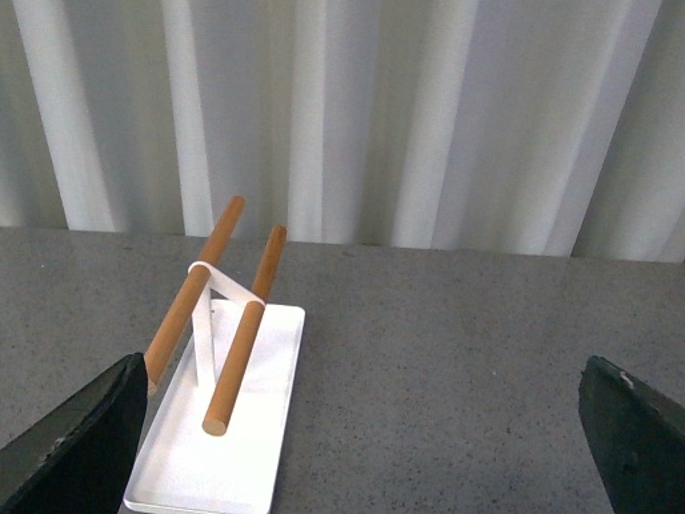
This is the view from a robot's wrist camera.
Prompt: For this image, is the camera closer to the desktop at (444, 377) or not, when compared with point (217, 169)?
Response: yes

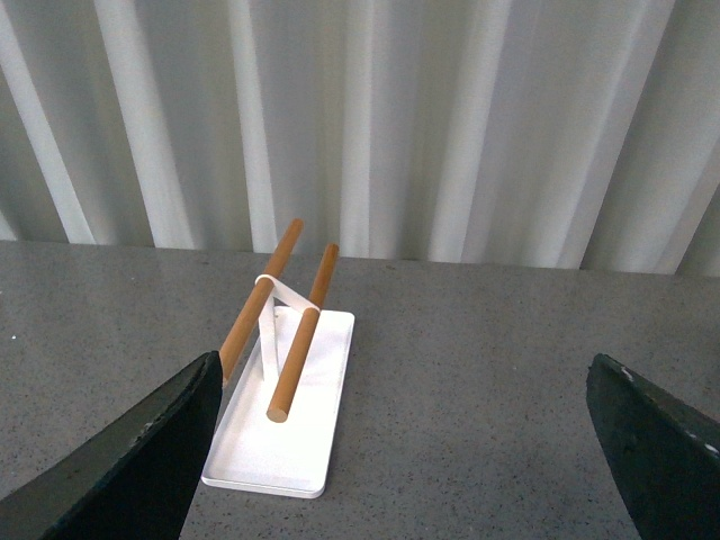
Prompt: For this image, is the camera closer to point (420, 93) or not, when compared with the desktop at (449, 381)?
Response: no

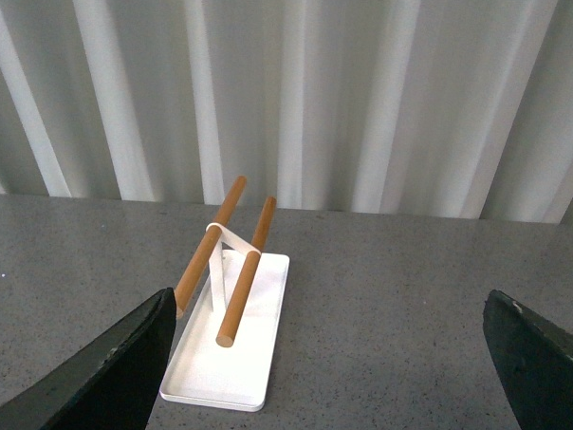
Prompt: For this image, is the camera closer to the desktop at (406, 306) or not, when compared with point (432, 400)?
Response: no

